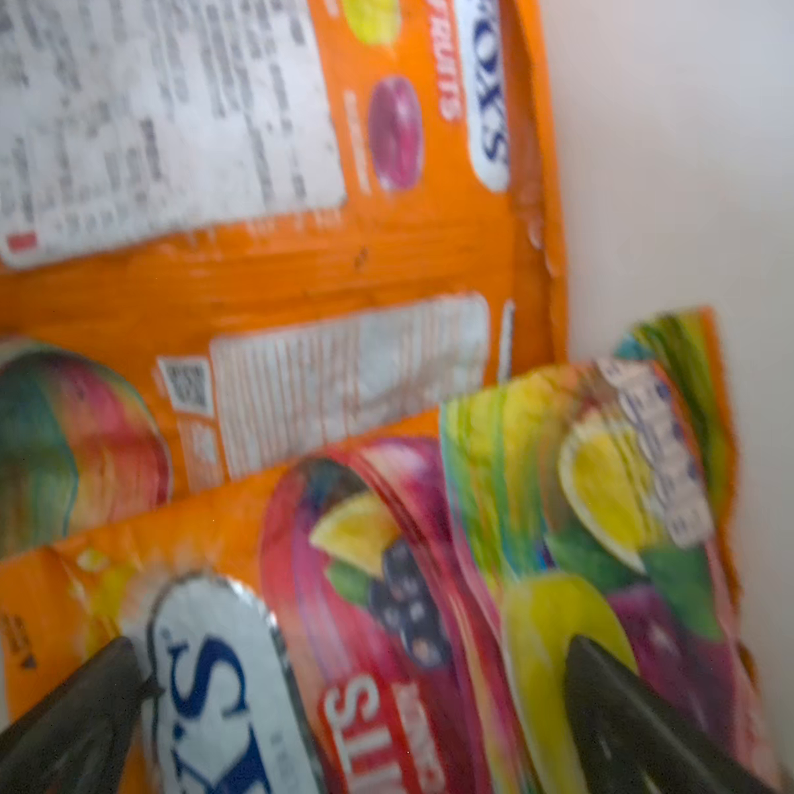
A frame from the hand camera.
Point the gripper at the green-and-orange packet located at (352, 605): going by the camera picture, up or down?
Up

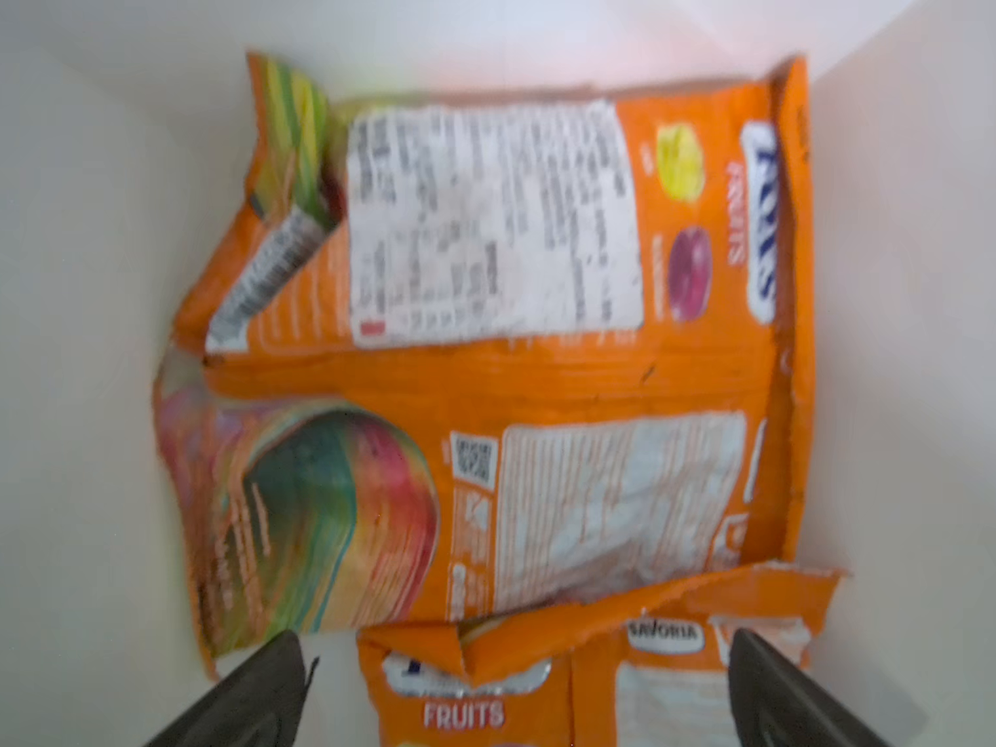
Point the gripper at the crinkly orange fruit-candy packet located at (485, 381): going by the camera picture, up or down?
Up

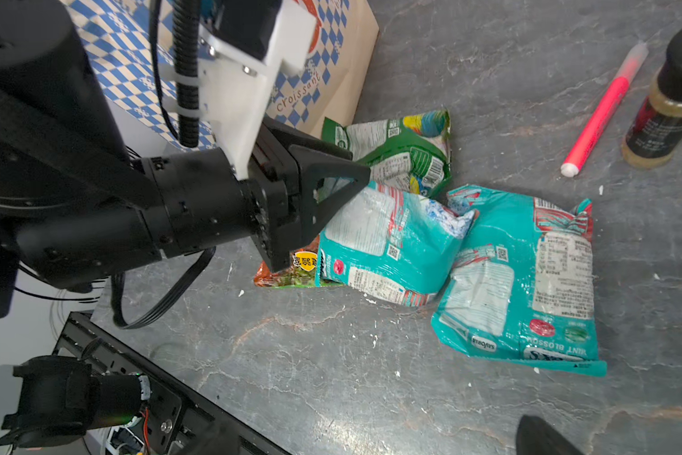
Point the gripper at the green packet located at (404, 146): going by the camera picture, up or down?
Up

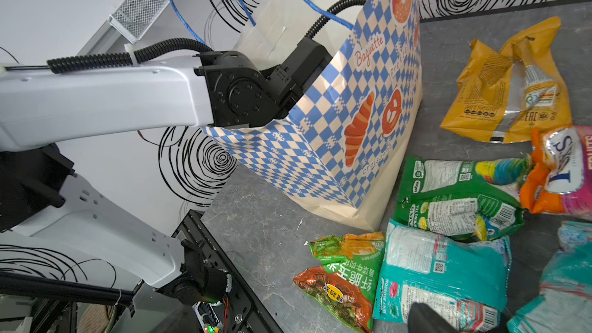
Point the gripper at the mustard-yellow packet located at (512, 92): going by the camera picture, up or down?
Up

